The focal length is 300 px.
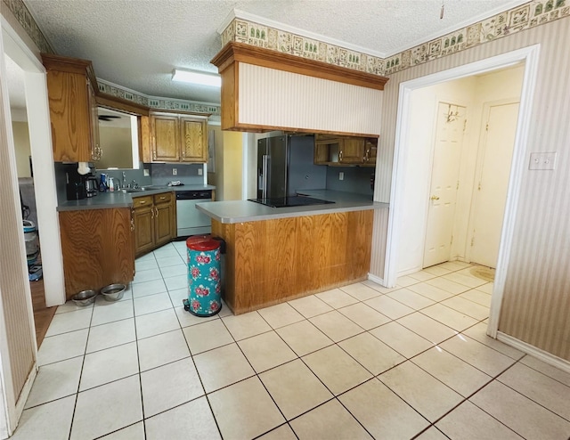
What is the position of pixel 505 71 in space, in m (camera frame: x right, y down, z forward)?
(2.64, -1.77, 3.59)

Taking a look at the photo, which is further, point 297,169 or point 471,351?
point 297,169

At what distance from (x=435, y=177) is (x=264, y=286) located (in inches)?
99.6

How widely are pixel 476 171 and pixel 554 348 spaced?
258 centimetres

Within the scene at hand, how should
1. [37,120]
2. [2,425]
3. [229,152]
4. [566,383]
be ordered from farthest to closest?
[229,152] → [37,120] → [566,383] → [2,425]

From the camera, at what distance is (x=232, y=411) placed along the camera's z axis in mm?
1634

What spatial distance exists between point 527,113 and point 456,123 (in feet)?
6.03

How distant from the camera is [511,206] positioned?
2.20 meters

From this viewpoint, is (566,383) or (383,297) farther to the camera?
(383,297)

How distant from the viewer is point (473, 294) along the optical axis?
319 cm

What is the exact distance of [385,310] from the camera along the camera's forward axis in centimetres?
280

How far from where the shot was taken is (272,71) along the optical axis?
2.56m

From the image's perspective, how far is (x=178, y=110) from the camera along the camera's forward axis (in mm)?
4832

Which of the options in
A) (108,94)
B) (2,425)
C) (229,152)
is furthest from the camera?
(229,152)

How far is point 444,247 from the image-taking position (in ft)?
13.6

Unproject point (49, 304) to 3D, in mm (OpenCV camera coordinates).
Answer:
(-2147, 767, 2732)

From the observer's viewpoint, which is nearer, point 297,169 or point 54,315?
point 54,315

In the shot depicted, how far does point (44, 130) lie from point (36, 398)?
205cm

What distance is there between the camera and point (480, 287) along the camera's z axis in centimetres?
338

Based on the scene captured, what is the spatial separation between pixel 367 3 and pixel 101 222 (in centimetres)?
293

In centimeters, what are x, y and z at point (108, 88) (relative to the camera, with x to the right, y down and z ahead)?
(-240, -178, 407)

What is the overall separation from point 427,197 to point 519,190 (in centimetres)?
154

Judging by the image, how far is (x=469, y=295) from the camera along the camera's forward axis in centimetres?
316
